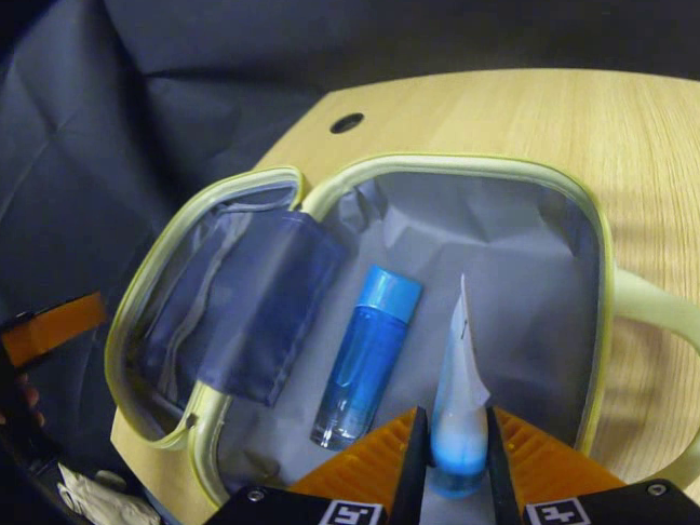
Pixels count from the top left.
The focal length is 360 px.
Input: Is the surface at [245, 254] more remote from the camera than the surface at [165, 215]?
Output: Nope.
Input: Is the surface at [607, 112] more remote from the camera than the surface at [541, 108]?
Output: Nope.
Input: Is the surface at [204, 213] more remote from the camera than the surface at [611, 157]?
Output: Yep.
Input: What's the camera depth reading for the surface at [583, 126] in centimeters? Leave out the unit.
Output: 27.4
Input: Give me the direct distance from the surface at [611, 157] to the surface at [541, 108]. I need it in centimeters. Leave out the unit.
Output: 12.2
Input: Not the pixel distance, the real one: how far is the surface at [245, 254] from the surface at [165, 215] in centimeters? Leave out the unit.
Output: 43.6
